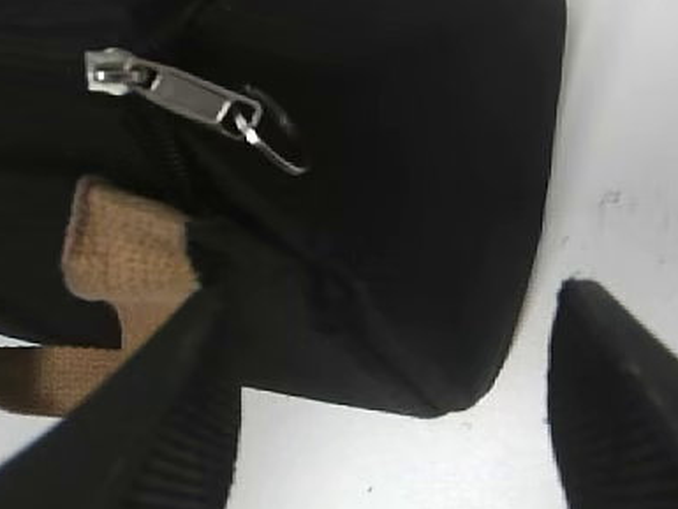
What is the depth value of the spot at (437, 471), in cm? 34.0 centimetres.
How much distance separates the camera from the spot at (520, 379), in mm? 326 millimetres.
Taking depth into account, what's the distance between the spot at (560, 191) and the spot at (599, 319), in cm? 21.9 centimetres.
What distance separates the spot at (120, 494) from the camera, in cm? 7.6 centimetres.
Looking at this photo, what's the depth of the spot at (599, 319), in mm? 105 millimetres.
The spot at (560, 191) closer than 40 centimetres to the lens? Yes.
